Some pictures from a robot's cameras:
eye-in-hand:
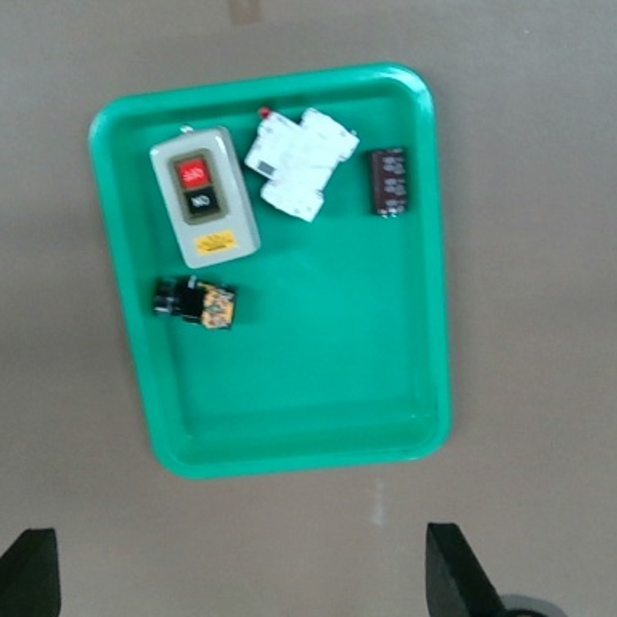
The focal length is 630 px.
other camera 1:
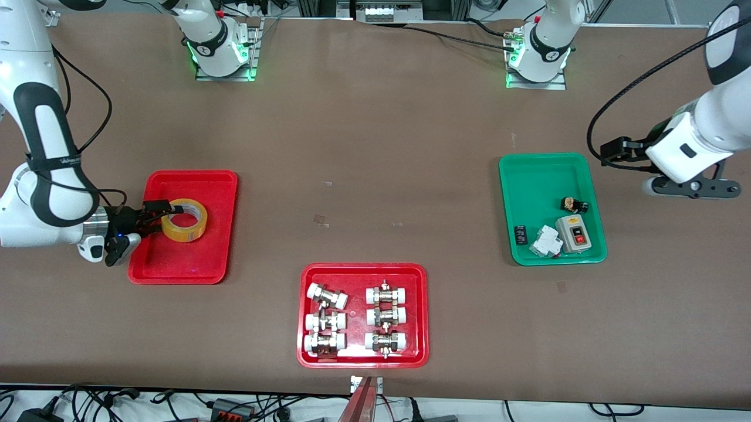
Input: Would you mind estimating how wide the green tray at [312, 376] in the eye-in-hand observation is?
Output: Around 264 millimeters.
